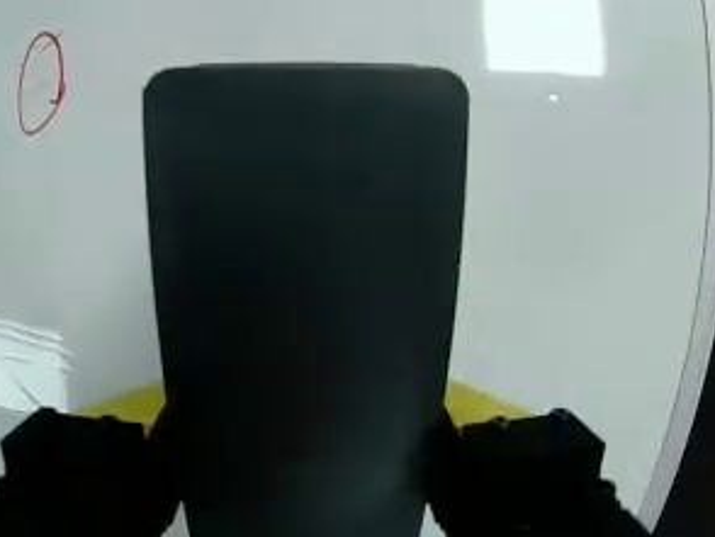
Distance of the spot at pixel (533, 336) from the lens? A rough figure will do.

The spot at pixel (533, 336) lies at roughly 0.22 metres from the camera.

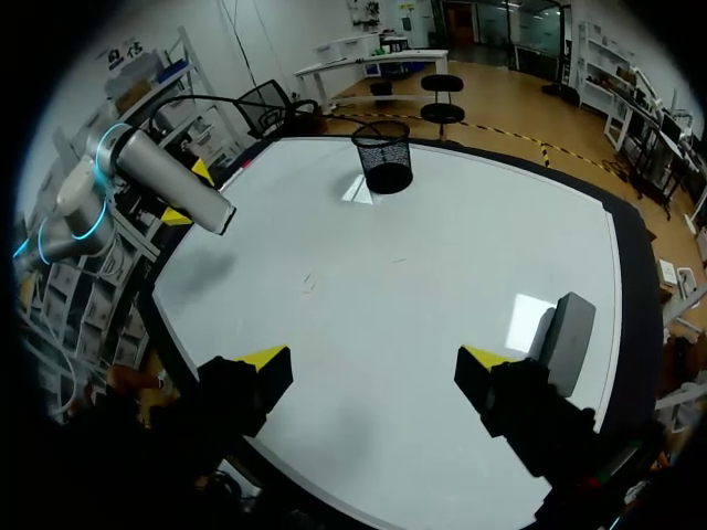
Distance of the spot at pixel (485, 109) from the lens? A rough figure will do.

The spot at pixel (485, 109) lies at roughly 1.98 metres from the camera.

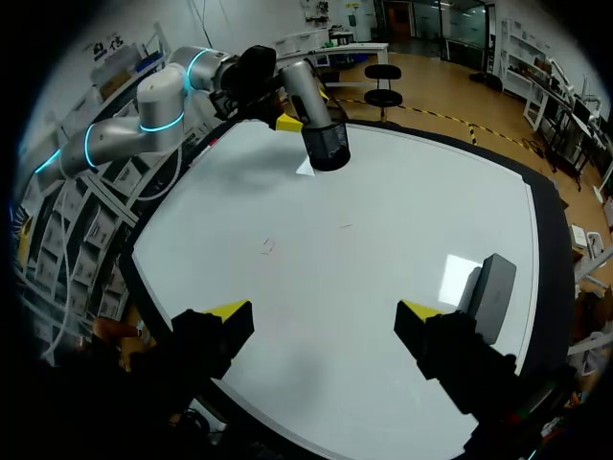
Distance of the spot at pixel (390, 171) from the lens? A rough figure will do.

The spot at pixel (390, 171) lies at roughly 0.34 metres from the camera.

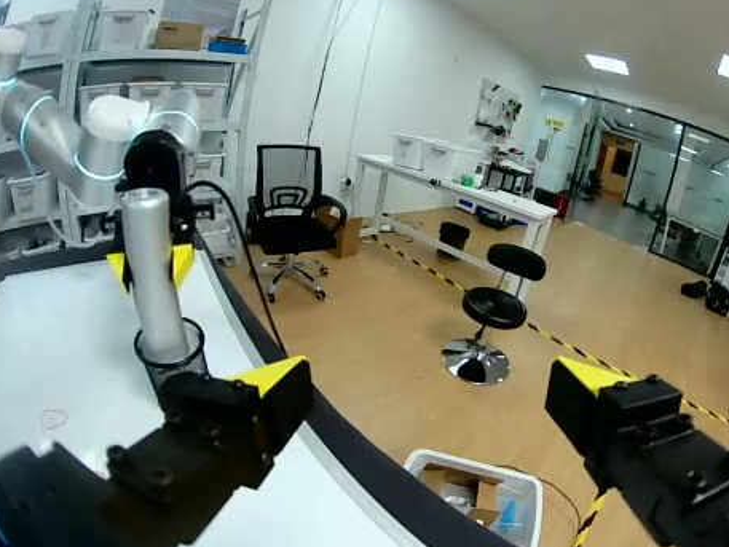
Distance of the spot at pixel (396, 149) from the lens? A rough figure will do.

The spot at pixel (396, 149) lies at roughly 2.37 metres from the camera.

